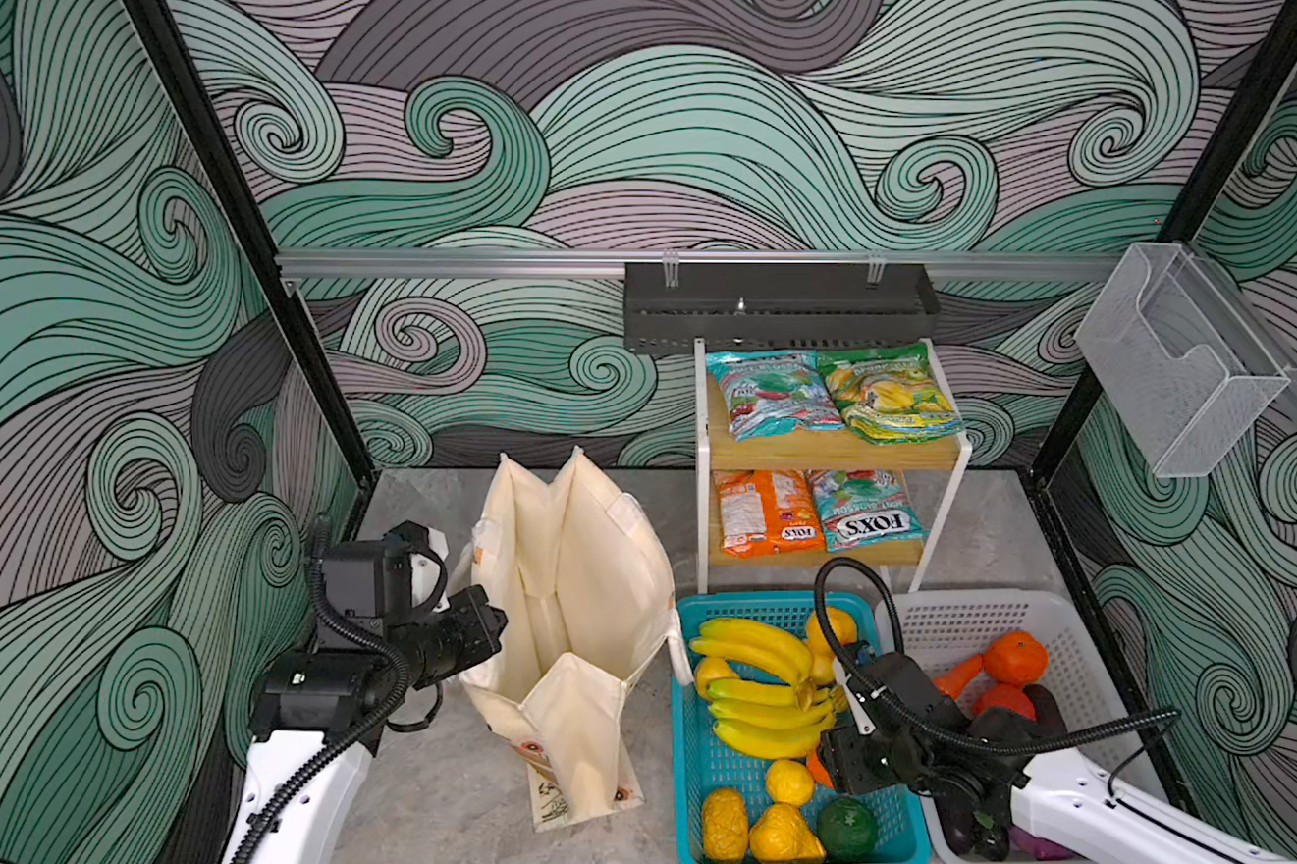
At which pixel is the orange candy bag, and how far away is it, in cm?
(761, 512), 93.4 cm
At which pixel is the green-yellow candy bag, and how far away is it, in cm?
(887, 397), 79.3 cm
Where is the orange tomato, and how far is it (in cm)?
(1014, 659), 93.3 cm
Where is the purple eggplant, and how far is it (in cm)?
(949, 799), 58.3 cm
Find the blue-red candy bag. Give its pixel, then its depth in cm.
(762, 394), 79.2 cm
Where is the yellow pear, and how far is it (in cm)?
(782, 837), 78.6 cm
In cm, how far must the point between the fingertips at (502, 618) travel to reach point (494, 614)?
2.0
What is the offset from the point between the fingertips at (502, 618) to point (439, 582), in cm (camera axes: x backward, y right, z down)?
13.2, -2.3, -4.7
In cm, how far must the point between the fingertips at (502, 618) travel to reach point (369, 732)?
28.7
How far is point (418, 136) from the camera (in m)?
0.858
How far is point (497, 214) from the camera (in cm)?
93.6
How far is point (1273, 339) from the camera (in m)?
0.789
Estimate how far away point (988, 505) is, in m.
1.193
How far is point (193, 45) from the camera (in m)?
0.780
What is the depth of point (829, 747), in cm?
74.5
